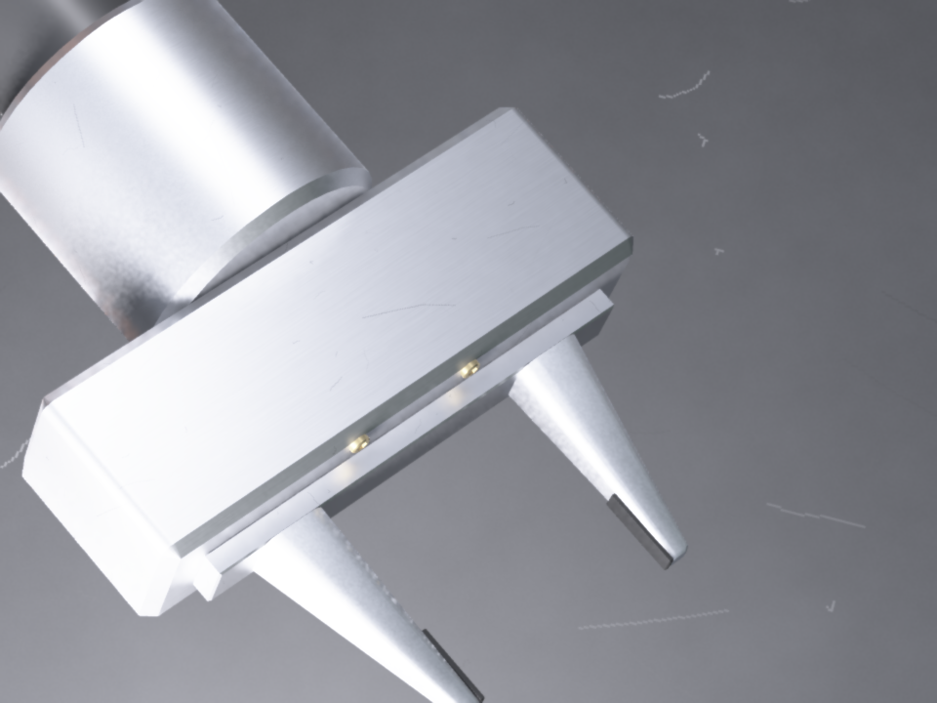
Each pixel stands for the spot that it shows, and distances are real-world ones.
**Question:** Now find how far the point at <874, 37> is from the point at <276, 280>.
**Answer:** Straight line: 39.0 centimeters.

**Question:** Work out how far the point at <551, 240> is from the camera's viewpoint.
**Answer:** Around 91.1 centimeters.

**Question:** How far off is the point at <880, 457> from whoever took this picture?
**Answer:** It's 115.8 centimeters away.

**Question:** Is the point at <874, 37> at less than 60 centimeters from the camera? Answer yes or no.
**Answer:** No

